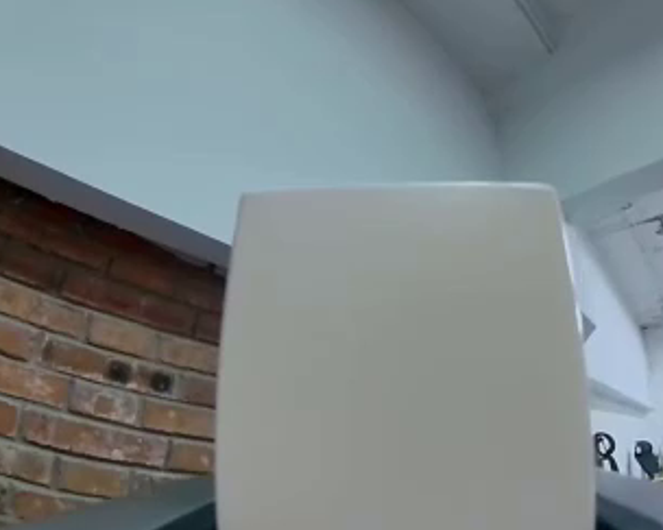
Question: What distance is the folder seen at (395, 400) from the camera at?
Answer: 6.7 centimeters.

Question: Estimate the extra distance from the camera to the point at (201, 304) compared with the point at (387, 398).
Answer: 56.4 centimeters.

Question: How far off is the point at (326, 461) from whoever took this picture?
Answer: 6.6 centimeters.

